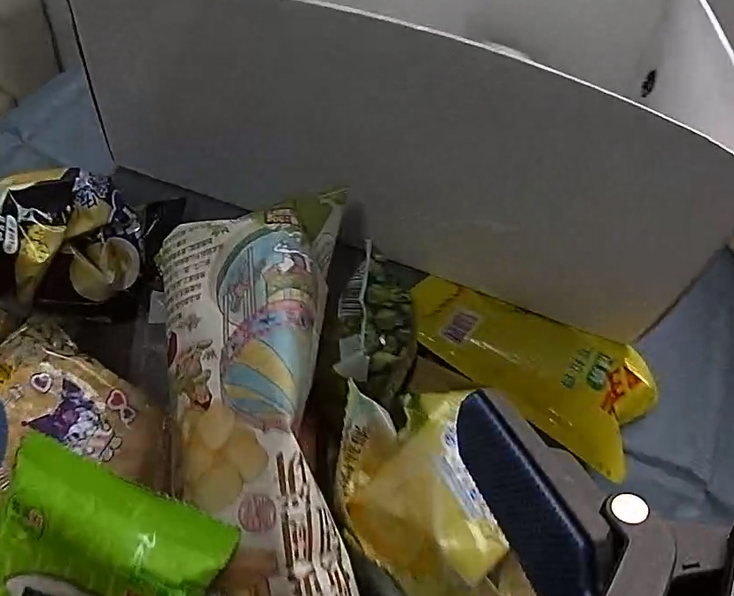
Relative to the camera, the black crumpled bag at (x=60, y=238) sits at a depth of 18 centimeters.
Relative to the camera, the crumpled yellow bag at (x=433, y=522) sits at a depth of 15 centimeters.
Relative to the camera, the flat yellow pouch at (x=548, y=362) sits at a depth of 22 centimeters.
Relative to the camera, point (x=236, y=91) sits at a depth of 20 centimeters.
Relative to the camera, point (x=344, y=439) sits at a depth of 17 centimeters.
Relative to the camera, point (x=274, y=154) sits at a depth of 22 centimeters.
